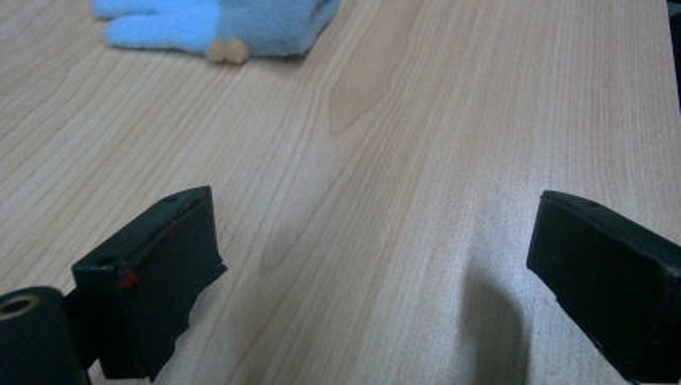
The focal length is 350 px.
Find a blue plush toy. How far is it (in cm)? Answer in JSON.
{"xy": [228, 29], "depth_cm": 15.5}
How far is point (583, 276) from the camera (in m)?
0.073
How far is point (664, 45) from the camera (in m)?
0.162
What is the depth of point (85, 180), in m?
0.130
